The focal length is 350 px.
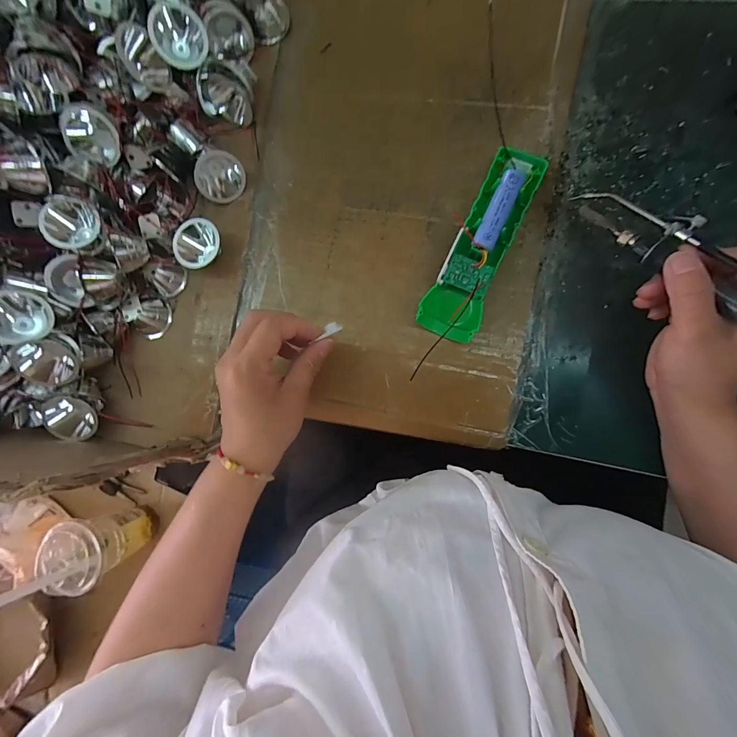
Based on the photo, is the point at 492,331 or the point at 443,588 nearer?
the point at 443,588

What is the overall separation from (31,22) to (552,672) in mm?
512

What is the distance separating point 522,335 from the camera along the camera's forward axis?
0.309 metres

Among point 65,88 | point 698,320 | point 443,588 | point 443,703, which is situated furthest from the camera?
point 65,88

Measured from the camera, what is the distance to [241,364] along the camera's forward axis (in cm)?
23.1

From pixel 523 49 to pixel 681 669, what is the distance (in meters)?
0.416

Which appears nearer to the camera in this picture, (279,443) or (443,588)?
(443,588)

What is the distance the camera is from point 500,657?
153 mm

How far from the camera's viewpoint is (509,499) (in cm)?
23.2

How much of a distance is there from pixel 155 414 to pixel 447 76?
0.400 meters

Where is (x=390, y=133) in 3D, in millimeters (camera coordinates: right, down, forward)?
(20, -210, 318)

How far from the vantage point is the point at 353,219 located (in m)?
0.325

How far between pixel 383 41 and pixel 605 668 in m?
0.457

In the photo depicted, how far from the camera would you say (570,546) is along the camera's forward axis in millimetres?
194

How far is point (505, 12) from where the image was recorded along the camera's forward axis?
0.951 feet

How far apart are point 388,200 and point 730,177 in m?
0.265

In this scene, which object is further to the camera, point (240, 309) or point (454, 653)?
point (240, 309)

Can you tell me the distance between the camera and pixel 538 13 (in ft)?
0.942

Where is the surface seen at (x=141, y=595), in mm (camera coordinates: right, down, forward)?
(-152, 152, 237)

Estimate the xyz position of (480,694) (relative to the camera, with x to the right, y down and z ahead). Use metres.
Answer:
(0.046, 0.132, 0.144)

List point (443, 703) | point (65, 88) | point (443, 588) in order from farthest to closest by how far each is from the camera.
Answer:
point (65, 88), point (443, 588), point (443, 703)

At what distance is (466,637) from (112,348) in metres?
0.357

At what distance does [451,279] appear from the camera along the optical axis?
290 millimetres
